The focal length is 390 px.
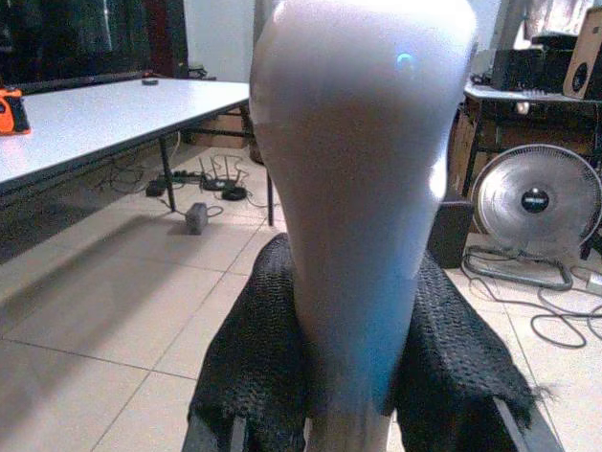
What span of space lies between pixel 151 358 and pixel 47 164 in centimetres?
63.5

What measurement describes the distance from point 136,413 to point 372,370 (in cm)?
103.2

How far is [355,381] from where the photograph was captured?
63 mm

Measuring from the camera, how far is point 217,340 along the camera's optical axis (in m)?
0.07

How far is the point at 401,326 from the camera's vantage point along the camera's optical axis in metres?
0.06

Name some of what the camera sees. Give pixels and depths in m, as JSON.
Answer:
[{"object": "round silver floor fan", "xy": [537, 202], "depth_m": 1.292}]

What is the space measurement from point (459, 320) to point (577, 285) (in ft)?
5.24

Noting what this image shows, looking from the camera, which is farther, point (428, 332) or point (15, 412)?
point (15, 412)

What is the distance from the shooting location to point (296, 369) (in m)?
0.06

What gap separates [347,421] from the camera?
0.224 feet

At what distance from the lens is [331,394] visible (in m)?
0.07

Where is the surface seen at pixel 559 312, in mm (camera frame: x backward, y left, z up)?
(-1228, -820, -276)

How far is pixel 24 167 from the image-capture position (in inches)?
23.29

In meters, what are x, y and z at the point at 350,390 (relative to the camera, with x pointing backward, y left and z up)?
(-0.064, -0.008, -0.027)

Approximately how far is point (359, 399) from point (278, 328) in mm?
19

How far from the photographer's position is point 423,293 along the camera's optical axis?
0.07m

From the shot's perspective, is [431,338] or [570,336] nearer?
[431,338]

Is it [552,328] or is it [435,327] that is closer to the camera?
[435,327]
